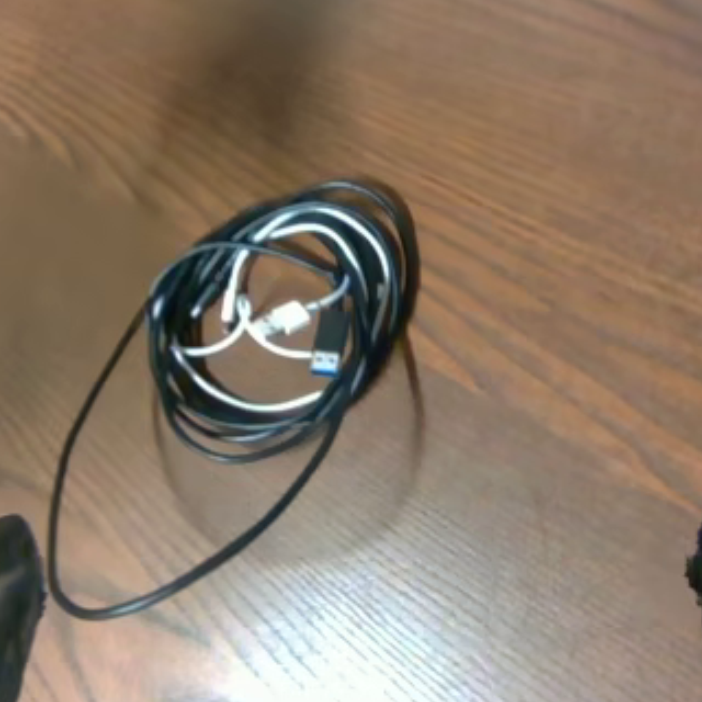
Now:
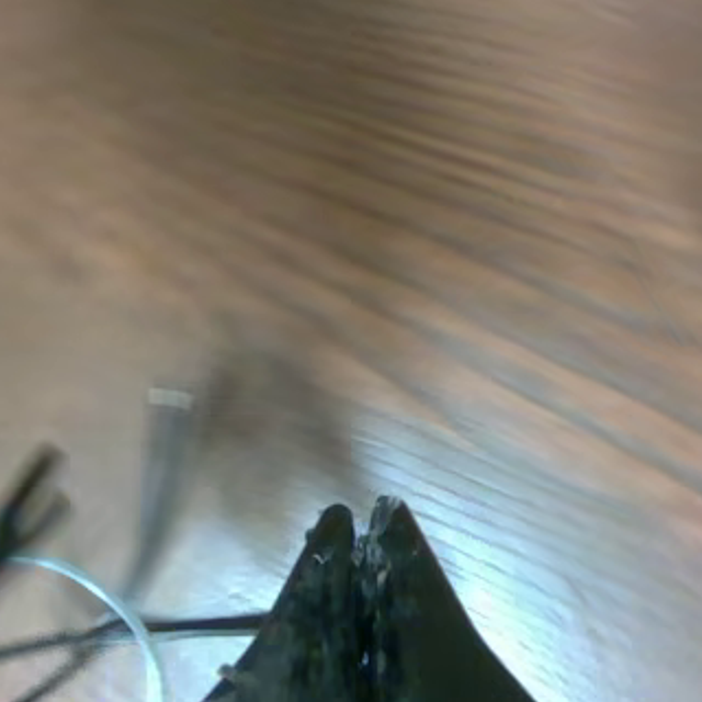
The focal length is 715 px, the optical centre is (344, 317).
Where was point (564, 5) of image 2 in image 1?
[599, 138]
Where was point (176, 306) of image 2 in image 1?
[309, 280]
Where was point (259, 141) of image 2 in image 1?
[389, 186]
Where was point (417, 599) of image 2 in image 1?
on the gripper
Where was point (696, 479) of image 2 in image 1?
[627, 436]
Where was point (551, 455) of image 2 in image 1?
[538, 409]
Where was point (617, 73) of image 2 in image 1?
[623, 183]
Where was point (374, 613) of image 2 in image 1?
on the gripper
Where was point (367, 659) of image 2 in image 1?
on the gripper
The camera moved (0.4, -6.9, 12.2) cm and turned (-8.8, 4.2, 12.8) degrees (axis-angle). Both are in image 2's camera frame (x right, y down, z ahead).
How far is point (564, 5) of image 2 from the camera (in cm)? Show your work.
Same point in image 1: (599, 138)
Lens distortion: small
Corrected for the turn = (599, 138) rotated by (8.8, -4.2, -12.8) degrees = (495, -28)
Disparity in x = 495 − 564 = -69 px
Pixels from centre = 495 − 344 = 151 px
Depth = (focal length × move right − pixels from centre × move ahead) / disparity = (715 × 0.4 − 151 × 12.2) / (-69) = (286 − 1842.2) / (-69) = -1556.2 / (-69) = 22.6 cm
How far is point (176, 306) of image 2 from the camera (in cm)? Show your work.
Same point in image 1: (309, 280)
Lens distortion: small
Corrected for the turn = (309, 280) rotated by (8.8, -4.2, -12.8) degrees = (235, 183)
Disparity in y = 183 − 306 = -123 px
Pixels from centre = 183 − 317 = -134 px
Depth = (focal length × move down − pixels from centre × move ahead) / disparity = (715 × (-6.9) − (-134) × 12.2) / (-123) = (-4933.5 − (-1634.8)) / (-123) = -3298.7 / (-123) = 26.8 cm
